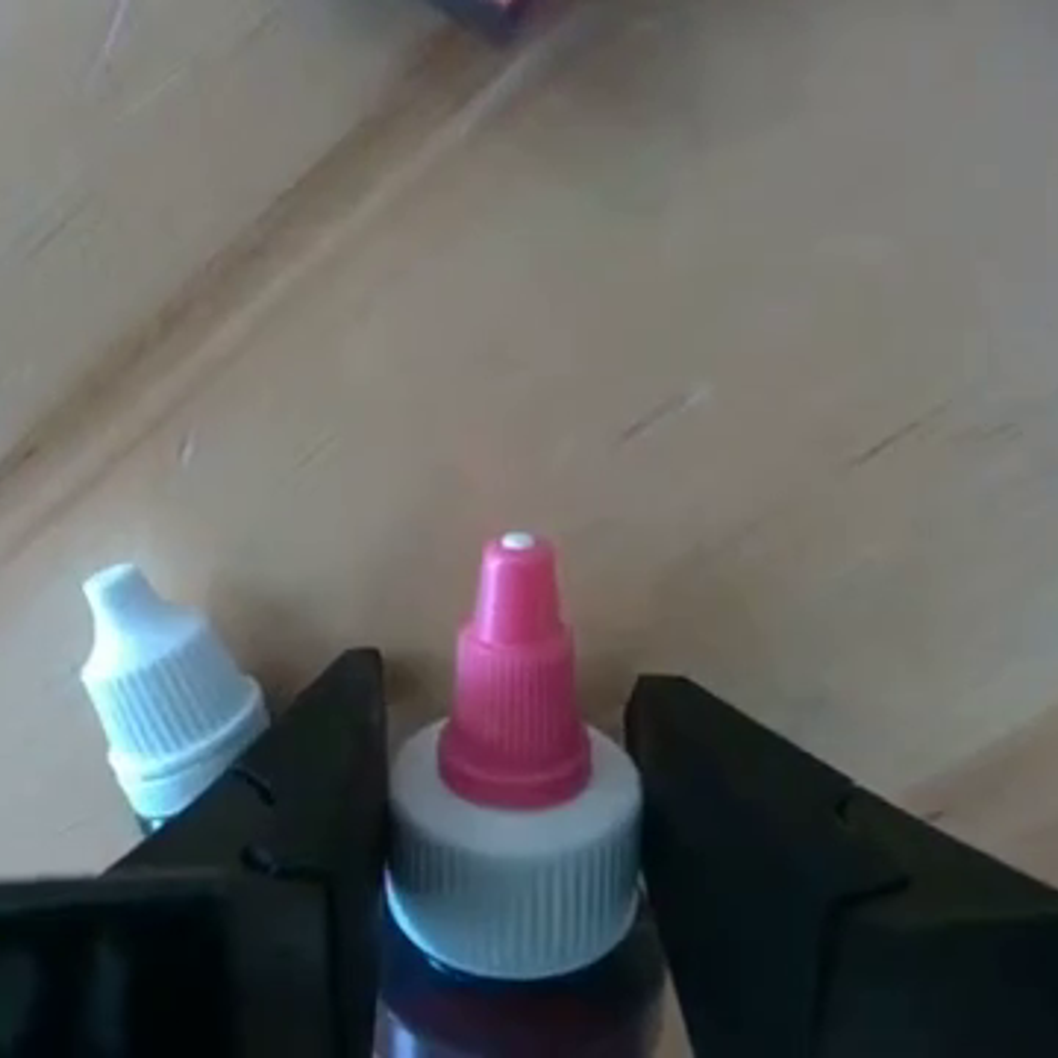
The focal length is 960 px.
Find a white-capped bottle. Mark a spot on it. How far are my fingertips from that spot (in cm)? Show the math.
Where the fingertips would meet: at (531, 706), depth ~ 11.0 cm
White-capped bottle: at (174, 692), depth ~ 10.1 cm
Ahead = object depth - fingertip depth = 10.1 - 11.0 = -0.9 cm
Right of the fingertips ~ -3.9 cm
Down from the fingertips ~ -0.3 cm
Straight-line distance = sqrt(ahead**2 + right**2 + down**2) = sqrt((-0.9)**2 + (-3.9)**2 + (-0.3)**2) = 4.0 cm
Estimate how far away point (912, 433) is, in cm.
10.9
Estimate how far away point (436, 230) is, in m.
0.10
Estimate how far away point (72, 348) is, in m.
0.11
